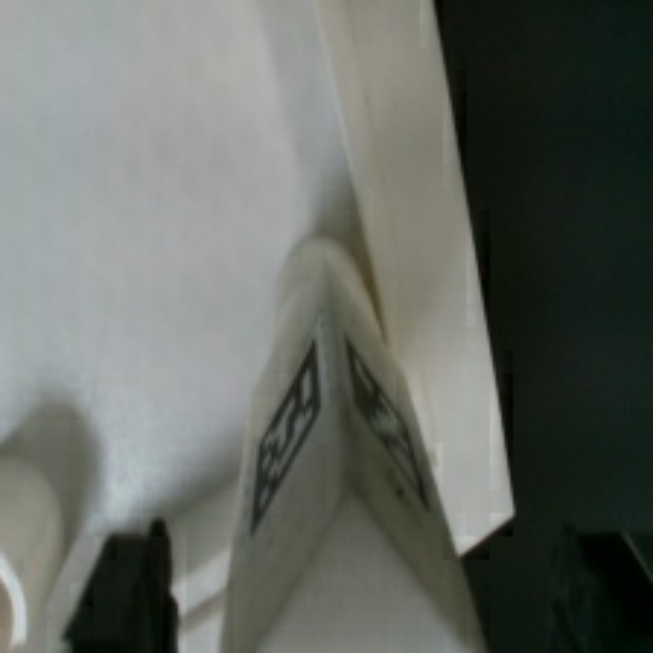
| real distance the spot at (278,447) to the spot at (170,310) | 75mm. |
| depth reading for the spot at (485,462) | 143mm. |
| sensor-to-spot at (278,447) distance | 91mm. |
| more distant of the spot at (170,310) / the spot at (301,377) | The spot at (170,310). |
| straight-line distance the spot at (185,357) to the spot at (485,462) | 99mm. |
| more remote of the spot at (185,357) and the spot at (272,409) | The spot at (185,357). |
